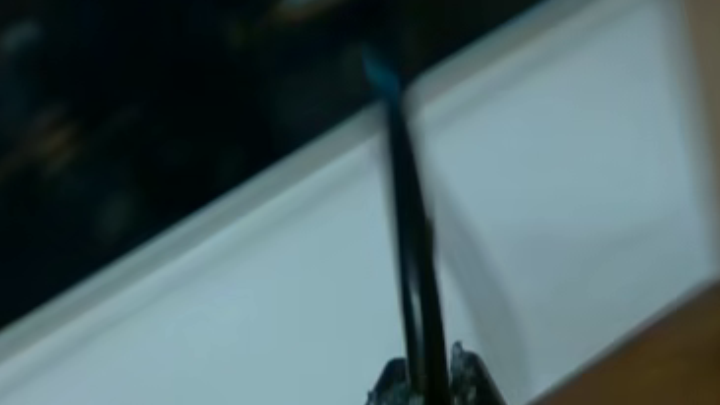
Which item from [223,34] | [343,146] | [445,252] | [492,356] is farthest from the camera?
[492,356]

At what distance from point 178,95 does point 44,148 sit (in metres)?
0.106

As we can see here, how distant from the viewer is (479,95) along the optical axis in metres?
0.549

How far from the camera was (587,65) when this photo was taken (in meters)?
0.565

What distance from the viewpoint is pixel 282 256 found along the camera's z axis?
554 mm

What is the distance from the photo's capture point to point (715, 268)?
2.321 feet

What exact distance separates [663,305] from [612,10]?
35.9 centimetres

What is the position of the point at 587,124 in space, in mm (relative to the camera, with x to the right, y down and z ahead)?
(217, -74, 589)

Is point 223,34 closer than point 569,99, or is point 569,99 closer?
point 223,34

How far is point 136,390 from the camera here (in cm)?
56.2

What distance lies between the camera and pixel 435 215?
58.1 cm

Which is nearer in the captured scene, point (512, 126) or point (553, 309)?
point (512, 126)

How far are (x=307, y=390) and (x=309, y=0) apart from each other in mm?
353

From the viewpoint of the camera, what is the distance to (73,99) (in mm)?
499

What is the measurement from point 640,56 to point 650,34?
0.021 metres

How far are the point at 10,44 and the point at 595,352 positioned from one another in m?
0.636

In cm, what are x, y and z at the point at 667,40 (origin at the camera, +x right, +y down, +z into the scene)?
(29.3, -15.4, 57.8)

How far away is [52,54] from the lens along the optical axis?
0.486 m

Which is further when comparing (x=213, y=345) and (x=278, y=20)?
(x=213, y=345)

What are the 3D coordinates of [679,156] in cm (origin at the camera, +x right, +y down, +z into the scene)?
(33.4, -4.8, 63.7)

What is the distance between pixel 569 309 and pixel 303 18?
40.8 centimetres

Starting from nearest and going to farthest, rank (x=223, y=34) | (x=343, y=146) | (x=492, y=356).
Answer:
1. (x=223, y=34)
2. (x=343, y=146)
3. (x=492, y=356)

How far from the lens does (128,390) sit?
560 millimetres
